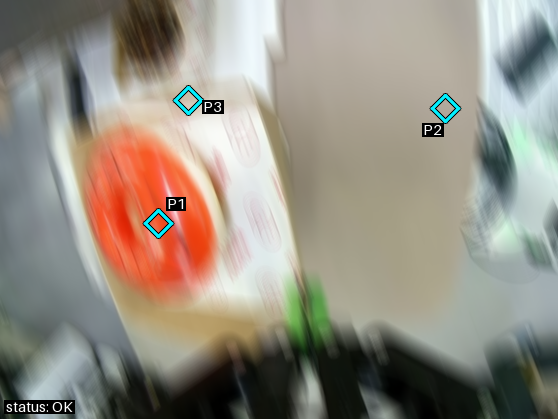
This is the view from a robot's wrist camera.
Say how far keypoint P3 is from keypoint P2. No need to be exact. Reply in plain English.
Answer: The straight-line distance between keypoint P3 and keypoint P2 is 327 millimeters.
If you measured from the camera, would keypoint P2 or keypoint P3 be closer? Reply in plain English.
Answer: For keypoint P2 versus keypoint P3, closer to the camera is keypoint P3.
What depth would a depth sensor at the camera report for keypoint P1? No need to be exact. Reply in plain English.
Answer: Keypoint P1 has a depth from the camera of 136 millimeters.
